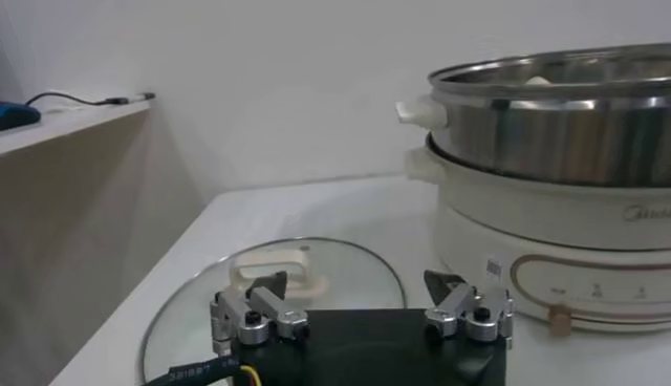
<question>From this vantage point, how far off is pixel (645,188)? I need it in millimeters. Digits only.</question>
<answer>235</answer>
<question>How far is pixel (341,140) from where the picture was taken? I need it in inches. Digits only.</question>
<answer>27.2</answer>
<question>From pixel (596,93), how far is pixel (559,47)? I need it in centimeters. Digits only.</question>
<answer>47.7</answer>
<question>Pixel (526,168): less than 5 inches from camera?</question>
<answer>Nope.</answer>
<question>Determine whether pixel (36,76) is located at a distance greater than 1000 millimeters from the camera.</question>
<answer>Nope.</answer>
